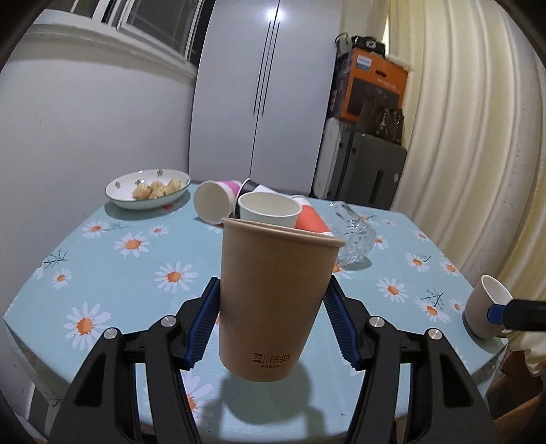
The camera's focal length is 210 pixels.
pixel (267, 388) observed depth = 5.6 in
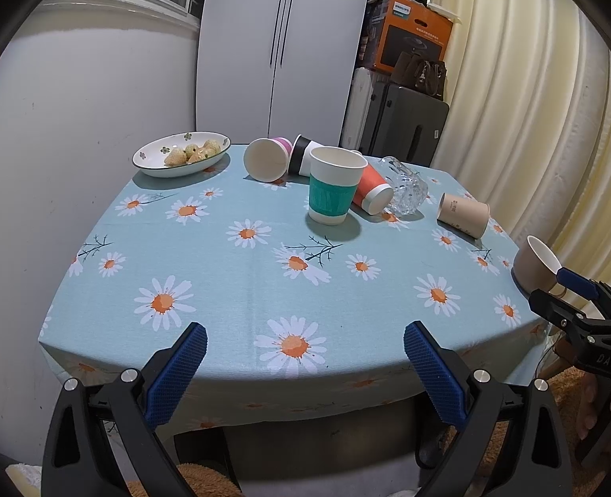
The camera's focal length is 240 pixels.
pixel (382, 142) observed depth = 46.7 in
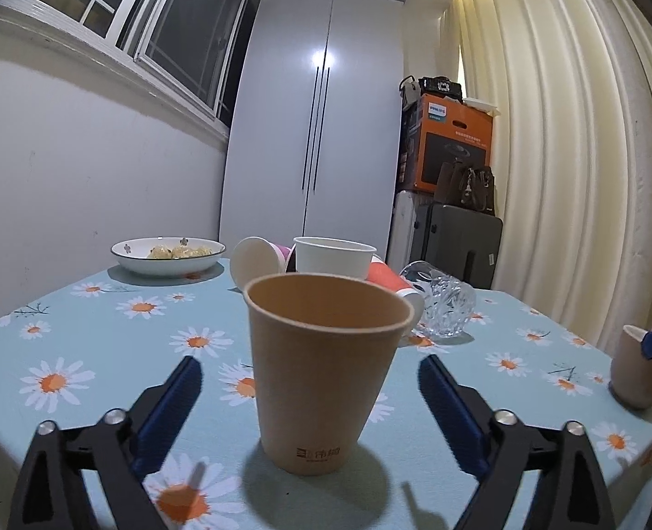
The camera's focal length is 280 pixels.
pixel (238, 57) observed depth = 54.6 in
